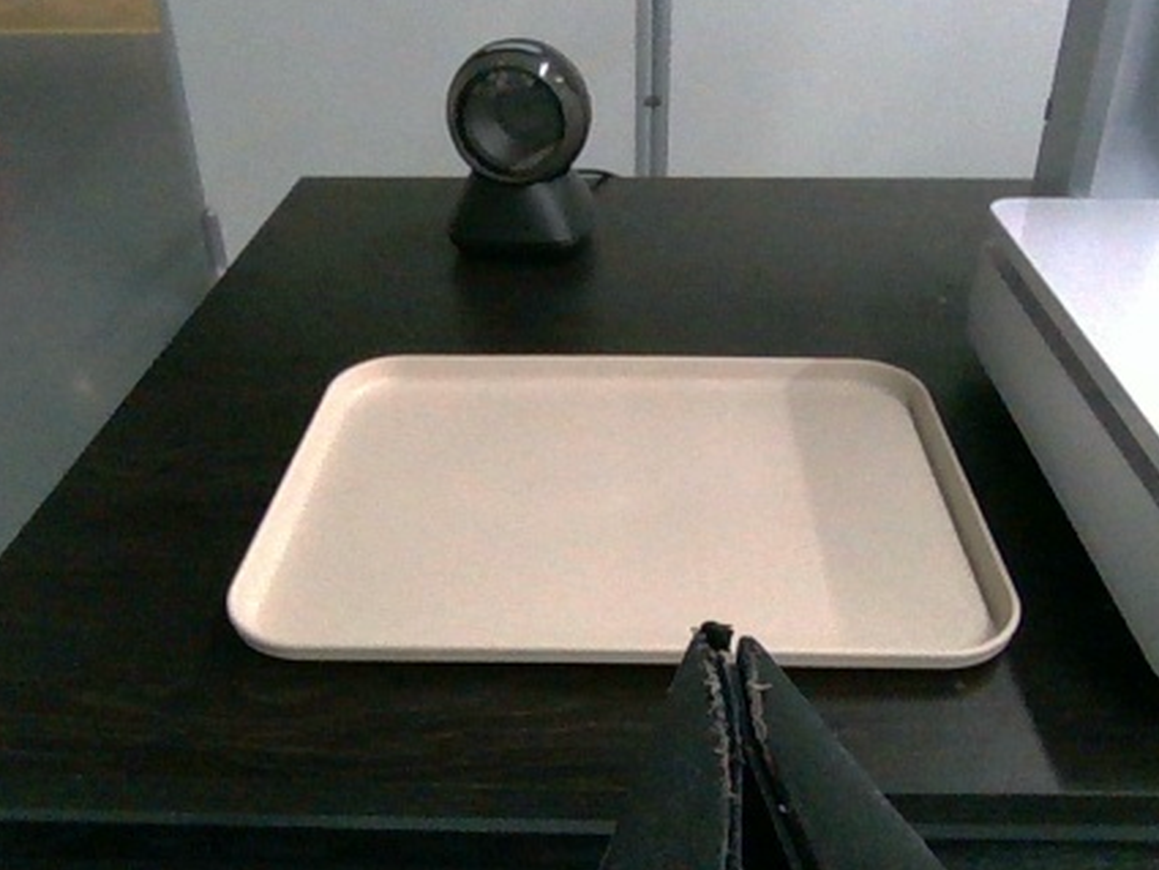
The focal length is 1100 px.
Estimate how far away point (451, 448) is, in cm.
53.2
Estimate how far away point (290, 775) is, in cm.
36.9
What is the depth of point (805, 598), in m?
0.436
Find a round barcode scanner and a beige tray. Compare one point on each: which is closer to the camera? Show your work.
Round barcode scanner: at (516, 99), depth ≈ 68.8 cm
Beige tray: at (478, 508), depth ≈ 49.2 cm
Compare the depths: 49.2 < 68.8
Answer: beige tray
